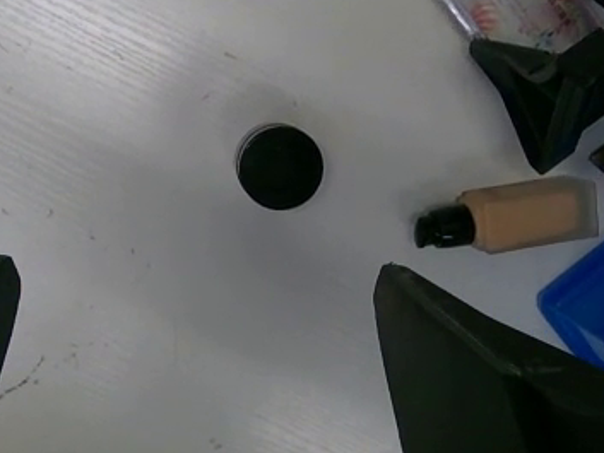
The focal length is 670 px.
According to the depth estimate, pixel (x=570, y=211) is 392 mm from the camera.
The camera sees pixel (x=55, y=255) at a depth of 376 mm.
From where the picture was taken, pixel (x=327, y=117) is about 386 mm away.
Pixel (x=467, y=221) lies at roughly 388 mm from the camera.
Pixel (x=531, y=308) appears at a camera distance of 432 mm.
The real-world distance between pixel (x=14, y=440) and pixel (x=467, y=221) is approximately 298 mm.
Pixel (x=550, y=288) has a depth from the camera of 426 mm.
